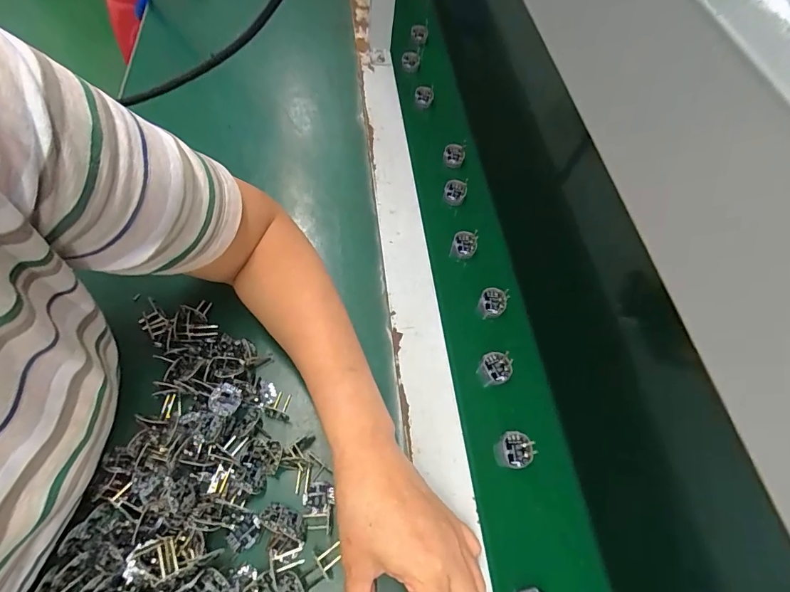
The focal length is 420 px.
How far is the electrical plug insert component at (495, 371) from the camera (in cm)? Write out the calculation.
Edge pixels: (476, 370), (513, 370)
Physical size ≈ 3.4 cm
Size in the image = 513 − 476 = 37 px
Distance from the camera = focal length × physical size ÷ size in the image = 420 × 3.4 ÷ 37 = 38.6 cm
